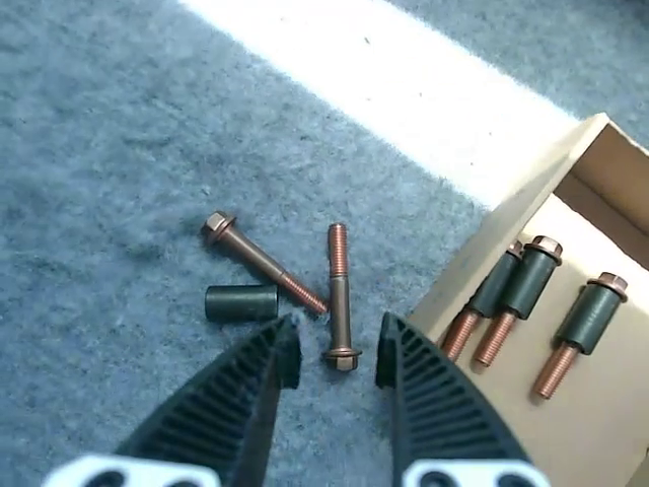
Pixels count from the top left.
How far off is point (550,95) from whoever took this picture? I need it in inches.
approximately 10.7 inches

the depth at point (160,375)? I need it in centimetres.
approximately 22.7 centimetres

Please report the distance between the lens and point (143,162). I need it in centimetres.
approximately 23.9 centimetres

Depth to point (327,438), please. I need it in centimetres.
approximately 23.2 centimetres

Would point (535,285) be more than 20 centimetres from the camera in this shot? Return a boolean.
true

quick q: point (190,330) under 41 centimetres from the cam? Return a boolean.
true

